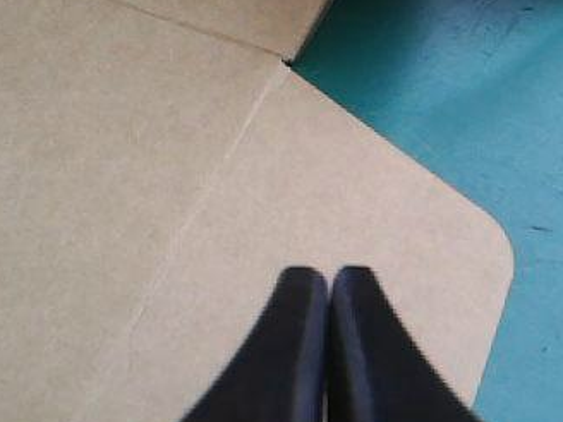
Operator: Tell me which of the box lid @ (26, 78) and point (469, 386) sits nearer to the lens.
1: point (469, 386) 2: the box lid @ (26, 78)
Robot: 1: point (469, 386)
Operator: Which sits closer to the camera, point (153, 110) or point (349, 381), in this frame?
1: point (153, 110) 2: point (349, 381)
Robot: 2: point (349, 381)
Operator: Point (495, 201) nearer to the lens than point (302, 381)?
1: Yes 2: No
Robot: 2: No
